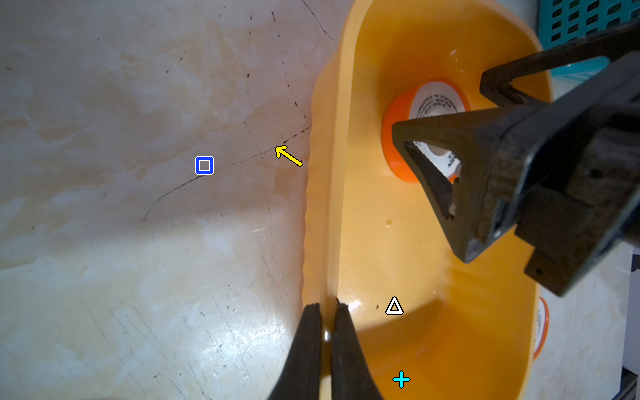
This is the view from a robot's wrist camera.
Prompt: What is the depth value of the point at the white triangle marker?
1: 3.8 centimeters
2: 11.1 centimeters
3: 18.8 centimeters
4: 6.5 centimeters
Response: 3

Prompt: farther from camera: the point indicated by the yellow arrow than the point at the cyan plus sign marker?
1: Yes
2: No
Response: 2

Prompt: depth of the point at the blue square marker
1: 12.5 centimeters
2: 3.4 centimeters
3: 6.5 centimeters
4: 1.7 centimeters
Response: 1

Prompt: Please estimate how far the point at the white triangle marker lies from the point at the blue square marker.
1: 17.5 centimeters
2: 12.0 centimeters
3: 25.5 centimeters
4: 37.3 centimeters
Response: 1

